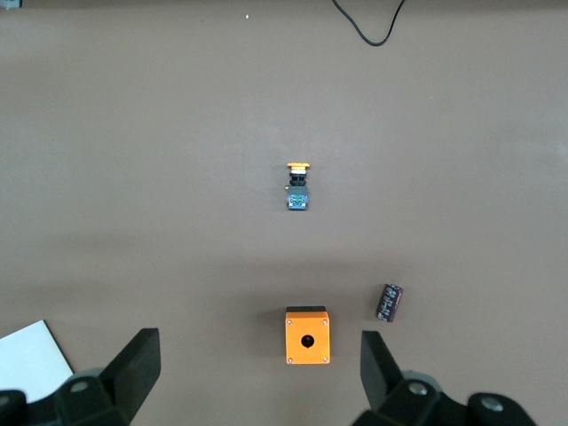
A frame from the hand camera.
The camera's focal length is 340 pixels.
At what distance from the camera does the button at x=300, y=185 appear?

58.8 cm

Compute the depth of the cube at x=307, y=335 in camera coordinates.

56.7 cm

Which of the spot at x=106, y=130 or the spot at x=404, y=390 is the shorter distance from the camera?

the spot at x=404, y=390

Where along the depth axis is the spot at x=35, y=187, counting from the camera?

62.5 cm

Looking at this photo, what's the depth of the spot at x=144, y=109?

61.1 cm

For this image, determine the depth of the spot at x=528, y=121.

59.6 cm

